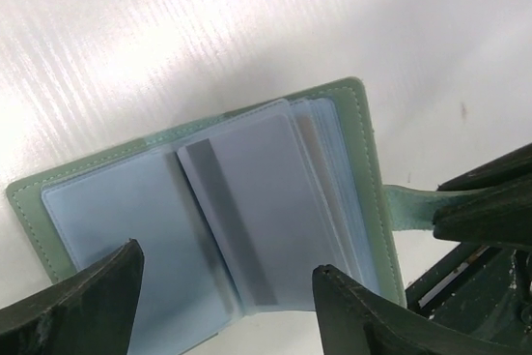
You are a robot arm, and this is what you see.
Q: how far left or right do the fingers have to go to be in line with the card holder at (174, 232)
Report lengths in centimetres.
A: 2.5 cm to the left or so.
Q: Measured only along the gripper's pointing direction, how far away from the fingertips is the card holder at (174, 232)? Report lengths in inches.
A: Close to 1.0 in.
